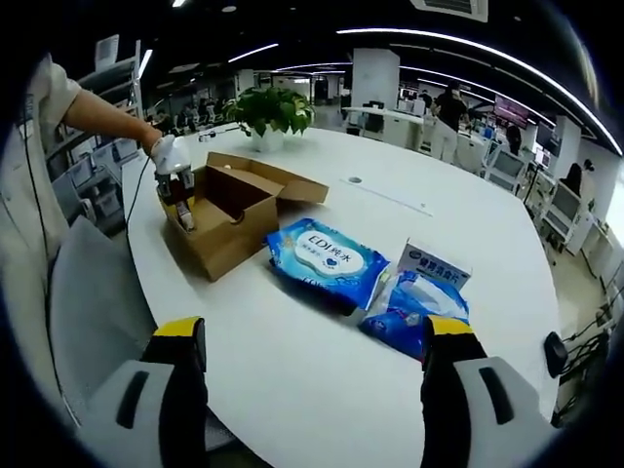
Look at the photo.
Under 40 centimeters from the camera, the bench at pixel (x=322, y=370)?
yes
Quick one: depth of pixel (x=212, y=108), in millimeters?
roughly 4981 millimeters
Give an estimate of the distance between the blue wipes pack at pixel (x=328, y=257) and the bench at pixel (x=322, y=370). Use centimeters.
roughly 15.6 centimeters
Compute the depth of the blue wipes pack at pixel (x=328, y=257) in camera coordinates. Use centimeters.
roughly 29.1 centimeters
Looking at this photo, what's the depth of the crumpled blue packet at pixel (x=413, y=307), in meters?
roughly 0.206 meters
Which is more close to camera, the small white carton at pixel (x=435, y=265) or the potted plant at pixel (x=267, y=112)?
the small white carton
